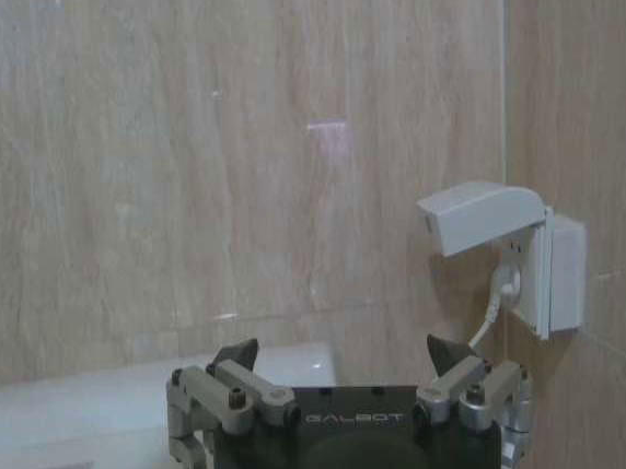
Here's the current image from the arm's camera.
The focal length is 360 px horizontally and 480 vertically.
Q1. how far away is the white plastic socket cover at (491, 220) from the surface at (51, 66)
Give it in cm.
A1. 49.4

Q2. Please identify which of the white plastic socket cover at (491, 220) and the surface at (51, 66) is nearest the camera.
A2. white plastic socket cover at (491, 220)

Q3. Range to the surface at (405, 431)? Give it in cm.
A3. 12.2

